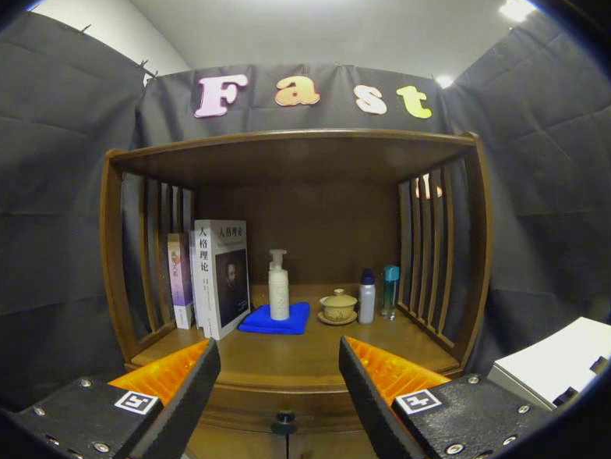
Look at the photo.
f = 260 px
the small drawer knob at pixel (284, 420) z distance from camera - 27.6 centimetres
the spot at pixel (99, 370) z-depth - 57.8 centimetres
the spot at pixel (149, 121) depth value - 104.0 centimetres
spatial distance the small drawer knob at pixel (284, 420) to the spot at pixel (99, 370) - 85.7 centimetres
